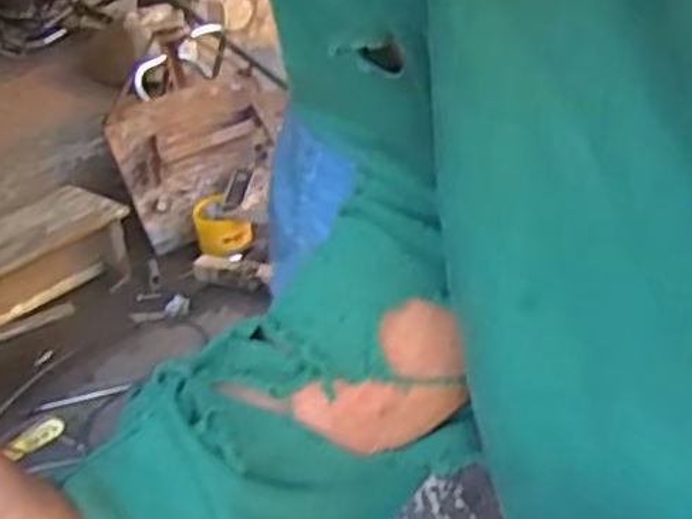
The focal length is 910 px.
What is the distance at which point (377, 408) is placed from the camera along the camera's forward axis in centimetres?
31.1

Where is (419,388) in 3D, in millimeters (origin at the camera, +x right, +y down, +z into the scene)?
(24, 45, 314)

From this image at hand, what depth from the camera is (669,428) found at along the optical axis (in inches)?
10.30

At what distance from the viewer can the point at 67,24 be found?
2.499 m

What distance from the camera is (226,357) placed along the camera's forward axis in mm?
303

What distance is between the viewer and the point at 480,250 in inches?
10.50

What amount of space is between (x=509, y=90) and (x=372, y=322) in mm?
104

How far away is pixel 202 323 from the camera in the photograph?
5.307ft

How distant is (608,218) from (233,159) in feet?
5.884

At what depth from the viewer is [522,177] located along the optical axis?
246 millimetres

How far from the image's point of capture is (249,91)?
203.7 cm

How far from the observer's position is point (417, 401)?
0.319 metres

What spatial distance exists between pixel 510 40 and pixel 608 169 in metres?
0.039

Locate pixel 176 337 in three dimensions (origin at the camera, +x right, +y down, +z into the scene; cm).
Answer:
(-30.5, 14.1, 158.2)

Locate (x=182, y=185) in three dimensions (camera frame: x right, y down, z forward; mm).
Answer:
(-355, -153, 1918)
